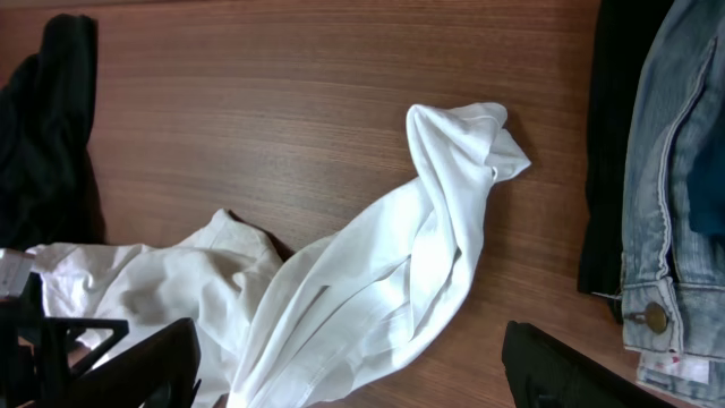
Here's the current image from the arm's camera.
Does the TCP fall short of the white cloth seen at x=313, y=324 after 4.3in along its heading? yep
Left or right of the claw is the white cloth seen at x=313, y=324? Measured against the claw, the white cloth seen at x=313, y=324 lies left.
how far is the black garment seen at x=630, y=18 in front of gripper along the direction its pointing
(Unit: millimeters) The forward distance from the fingertips along the gripper's axis to the black garment seen at x=630, y=18 is 217mm.
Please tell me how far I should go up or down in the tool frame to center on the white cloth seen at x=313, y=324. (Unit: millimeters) The up/down offset of the white cloth seen at x=313, y=324 from the tool axis, in gripper coordinates, is 147mm down.
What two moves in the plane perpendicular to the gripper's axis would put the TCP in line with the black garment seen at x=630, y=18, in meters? Aligning the claw with the black garment seen at x=630, y=18 in the tool frame takes 0.190m right and 0.083m up.
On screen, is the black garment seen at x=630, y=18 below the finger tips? Nope.
